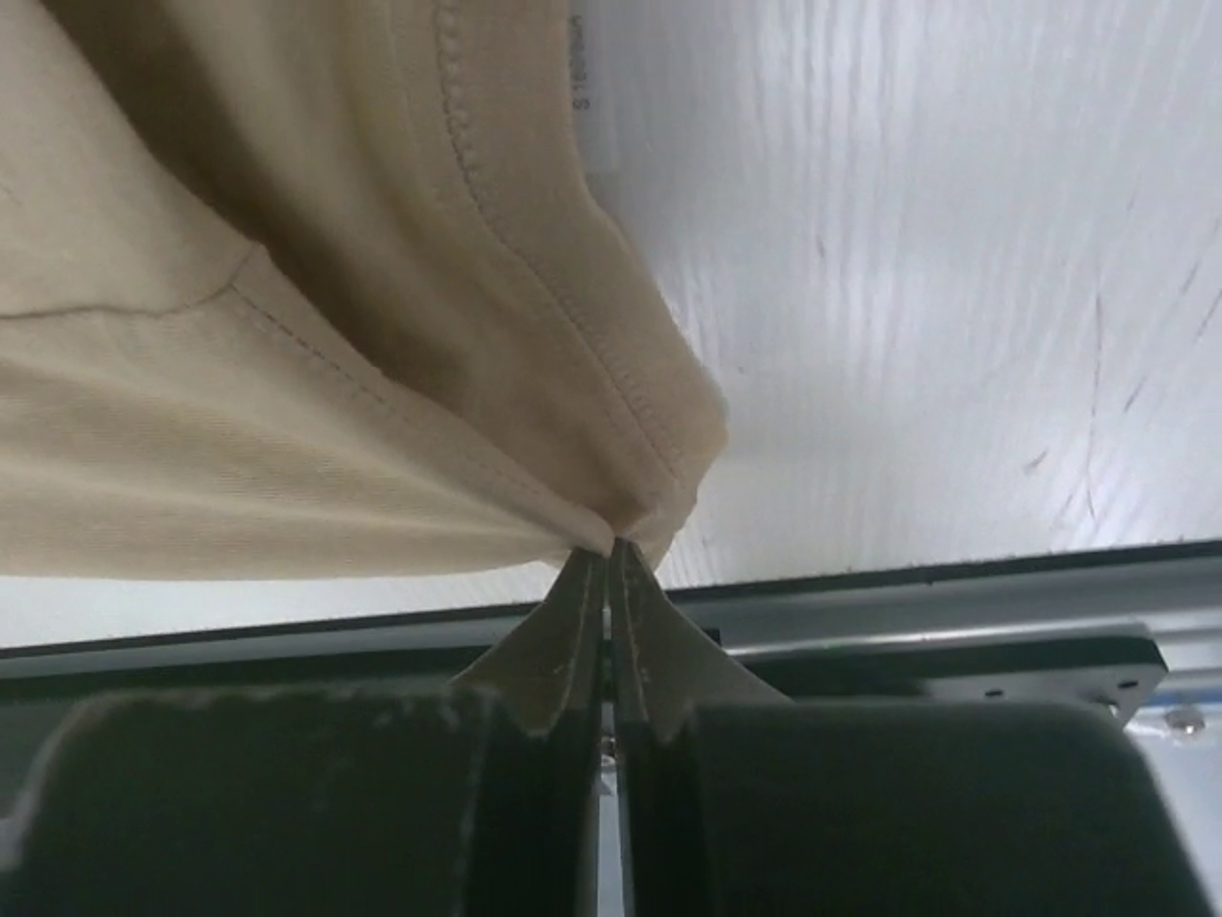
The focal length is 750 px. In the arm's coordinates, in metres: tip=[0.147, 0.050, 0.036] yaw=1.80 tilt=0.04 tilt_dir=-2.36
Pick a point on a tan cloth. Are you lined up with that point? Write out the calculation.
Tan cloth: at (478, 390)
Going straight down, the gripper lands at: (607, 526)
Gap right in the picture ~ -0.024 m
Gap up in the picture ~ 0.028 m
Picture right, in the arm's axes = (cos(yaw), sin(yaw)) = (cos(1.80), sin(1.80)) = (-0.227, 0.974)
Picture up, in the arm's axes = (-sin(yaw), cos(yaw)) = (-0.974, -0.227)
Move = gap right * picture right + gap up * picture up = -0.024 * (-0.227, 0.974) + 0.028 * (-0.974, -0.227) = (-0.022, -0.030) m
Goal = tip + move = (0.147, 0.050) + (-0.022, -0.030) = (0.125, 0.020) m
Distance to move = sqrt((-0.022)**2 + (-0.030)**2) = 0.037 m
Lined up (within 0.02 m)? 0.037 >= 0.02, so no
